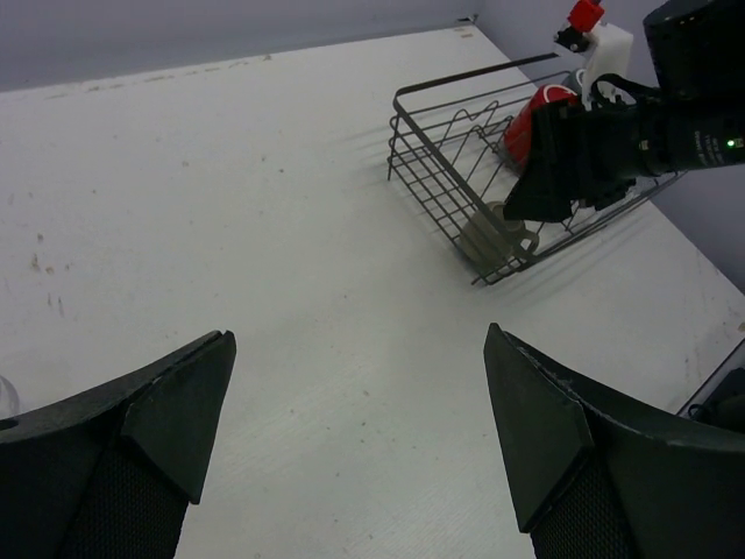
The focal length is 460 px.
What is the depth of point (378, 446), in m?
0.415
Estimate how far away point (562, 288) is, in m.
0.581
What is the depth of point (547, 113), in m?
0.366
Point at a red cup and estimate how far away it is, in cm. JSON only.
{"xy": [518, 134], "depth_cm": 64.7}
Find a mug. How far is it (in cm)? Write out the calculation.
Location: (487, 249)
Opposite edges: (472, 215), (512, 256)
Size in the image = √((512 − 472)² + (256 − 215)²) = 57 px
Physical size ≈ 6.4 cm
Depth = focal length × physical size ÷ size in the image = 460 × 6.4 ÷ 57 = 51.6 cm
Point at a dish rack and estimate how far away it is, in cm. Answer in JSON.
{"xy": [448, 133], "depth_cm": 66.6}
